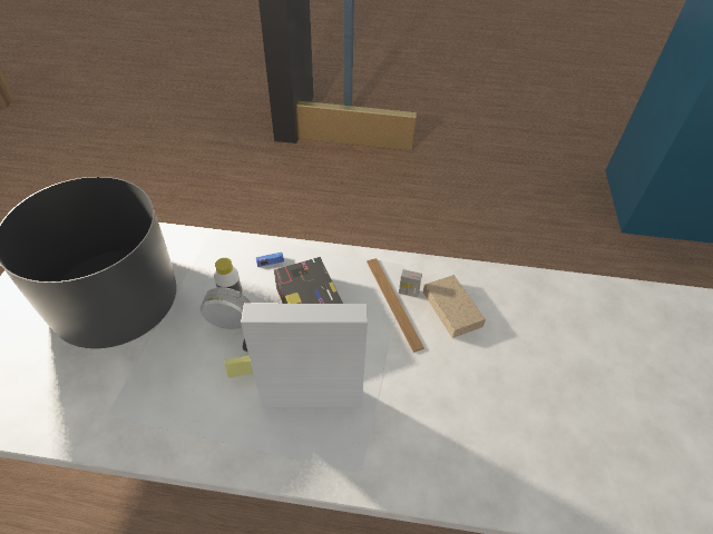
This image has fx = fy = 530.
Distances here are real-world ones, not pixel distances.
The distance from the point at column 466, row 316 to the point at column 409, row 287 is 119mm.
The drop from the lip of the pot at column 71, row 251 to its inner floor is 184mm.
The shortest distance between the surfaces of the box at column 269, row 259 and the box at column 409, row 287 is 241mm.
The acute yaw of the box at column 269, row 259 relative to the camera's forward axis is 71°.
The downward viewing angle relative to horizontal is 49°.
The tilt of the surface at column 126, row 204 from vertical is 1°.
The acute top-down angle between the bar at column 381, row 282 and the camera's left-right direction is 69°.
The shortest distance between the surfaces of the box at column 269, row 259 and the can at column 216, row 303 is 120mm.
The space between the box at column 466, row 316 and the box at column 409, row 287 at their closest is 7mm.
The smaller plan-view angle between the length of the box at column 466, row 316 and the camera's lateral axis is 67°.
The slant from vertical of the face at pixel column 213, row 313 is 0°.
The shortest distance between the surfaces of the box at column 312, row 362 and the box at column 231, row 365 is 37mm.
